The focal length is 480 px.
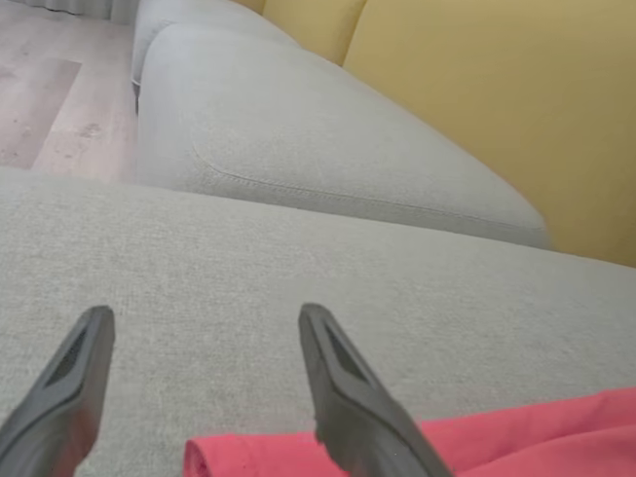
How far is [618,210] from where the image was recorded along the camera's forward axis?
30.24 inches

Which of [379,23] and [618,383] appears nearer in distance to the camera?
[618,383]

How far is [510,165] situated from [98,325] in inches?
36.95

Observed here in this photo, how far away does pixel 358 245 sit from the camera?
37.7 centimetres

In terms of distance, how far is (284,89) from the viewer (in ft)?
2.899

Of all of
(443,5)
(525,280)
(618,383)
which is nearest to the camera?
(618,383)

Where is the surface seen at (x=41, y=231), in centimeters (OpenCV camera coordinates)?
(-16.0, -0.6, 25.3)

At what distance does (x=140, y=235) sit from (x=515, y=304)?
10.32 inches

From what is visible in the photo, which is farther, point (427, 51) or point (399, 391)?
point (427, 51)

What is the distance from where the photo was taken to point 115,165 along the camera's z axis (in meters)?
1.261

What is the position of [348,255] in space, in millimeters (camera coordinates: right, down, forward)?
(20, 13, 352)

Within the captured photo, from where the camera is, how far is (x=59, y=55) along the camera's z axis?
6.753 ft

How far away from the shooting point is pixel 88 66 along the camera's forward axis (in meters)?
2.021

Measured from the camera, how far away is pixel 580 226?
79.9cm

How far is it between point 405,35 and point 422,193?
81.8 cm

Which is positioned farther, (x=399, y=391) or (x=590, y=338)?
(x=590, y=338)

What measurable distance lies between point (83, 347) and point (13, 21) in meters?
3.076

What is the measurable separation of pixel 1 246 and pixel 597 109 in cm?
84.1

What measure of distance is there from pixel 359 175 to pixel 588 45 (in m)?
0.468

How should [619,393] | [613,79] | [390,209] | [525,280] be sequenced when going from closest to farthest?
[619,393] < [525,280] < [390,209] < [613,79]

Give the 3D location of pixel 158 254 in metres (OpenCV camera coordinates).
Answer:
(-0.093, 0.009, 0.271)

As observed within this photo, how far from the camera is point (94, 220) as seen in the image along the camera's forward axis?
284mm

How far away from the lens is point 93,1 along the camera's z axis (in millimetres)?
3100
